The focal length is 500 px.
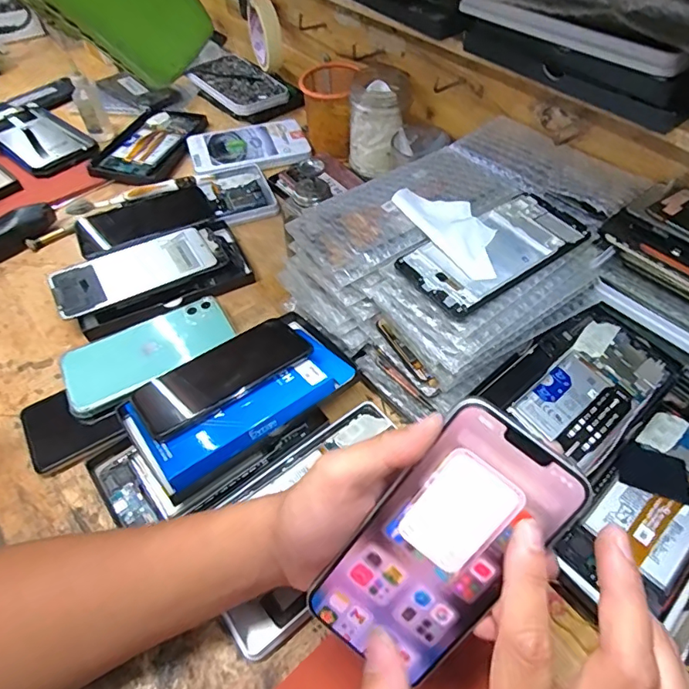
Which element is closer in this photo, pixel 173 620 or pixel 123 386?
pixel 173 620

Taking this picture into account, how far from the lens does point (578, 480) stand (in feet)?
0.789

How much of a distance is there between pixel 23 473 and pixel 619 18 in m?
0.550

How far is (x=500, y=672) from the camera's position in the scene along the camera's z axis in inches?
7.93

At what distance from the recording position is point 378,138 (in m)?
0.585

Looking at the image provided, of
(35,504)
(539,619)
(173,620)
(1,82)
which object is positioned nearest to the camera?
(539,619)

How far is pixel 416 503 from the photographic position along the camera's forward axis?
0.867 ft

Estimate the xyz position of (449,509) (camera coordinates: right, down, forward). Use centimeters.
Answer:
(5.5, 8.5, 26.1)

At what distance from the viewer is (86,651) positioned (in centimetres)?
28.8

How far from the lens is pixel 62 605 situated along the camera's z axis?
11.28 inches

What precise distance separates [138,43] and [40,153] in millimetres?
479

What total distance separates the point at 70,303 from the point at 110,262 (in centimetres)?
6.1

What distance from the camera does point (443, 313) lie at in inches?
13.72

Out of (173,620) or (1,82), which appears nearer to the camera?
(173,620)

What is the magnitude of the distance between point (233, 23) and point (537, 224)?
669mm

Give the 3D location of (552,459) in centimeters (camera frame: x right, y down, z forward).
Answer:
(10.2, 5.6, 24.2)

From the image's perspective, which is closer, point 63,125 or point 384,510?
point 384,510

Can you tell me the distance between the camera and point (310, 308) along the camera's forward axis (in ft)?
1.435

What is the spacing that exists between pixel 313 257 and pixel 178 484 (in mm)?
200

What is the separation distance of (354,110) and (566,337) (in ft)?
1.183

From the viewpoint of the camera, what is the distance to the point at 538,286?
1.220ft

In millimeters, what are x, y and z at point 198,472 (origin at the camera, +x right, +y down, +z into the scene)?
(-102, 90, 359)

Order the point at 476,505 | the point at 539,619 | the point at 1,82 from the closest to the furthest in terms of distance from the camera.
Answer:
the point at 539,619 → the point at 476,505 → the point at 1,82
